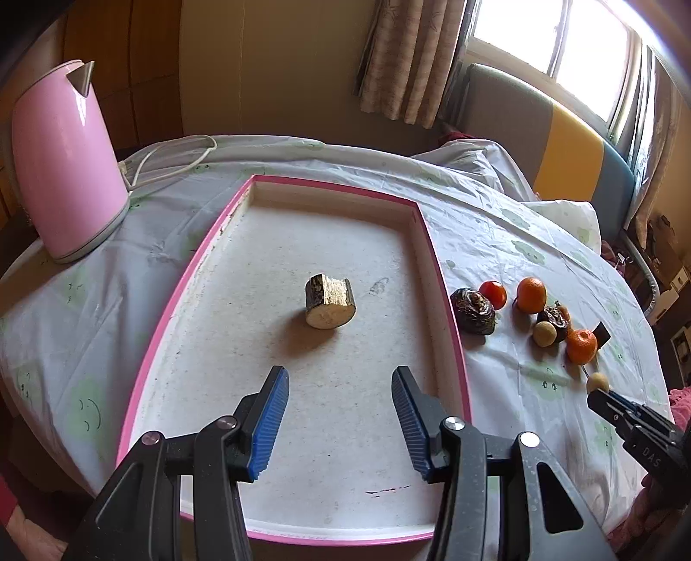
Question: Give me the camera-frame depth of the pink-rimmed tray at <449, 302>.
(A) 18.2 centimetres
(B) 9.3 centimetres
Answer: A

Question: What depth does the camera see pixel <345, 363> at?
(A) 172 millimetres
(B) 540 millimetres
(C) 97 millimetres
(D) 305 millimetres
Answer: A

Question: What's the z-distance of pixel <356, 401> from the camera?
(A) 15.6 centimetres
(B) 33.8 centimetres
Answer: A

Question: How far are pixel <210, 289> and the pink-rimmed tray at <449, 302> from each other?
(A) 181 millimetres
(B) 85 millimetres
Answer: A

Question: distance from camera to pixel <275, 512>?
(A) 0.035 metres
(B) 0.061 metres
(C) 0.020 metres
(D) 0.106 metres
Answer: D

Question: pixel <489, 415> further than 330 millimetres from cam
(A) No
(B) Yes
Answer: A

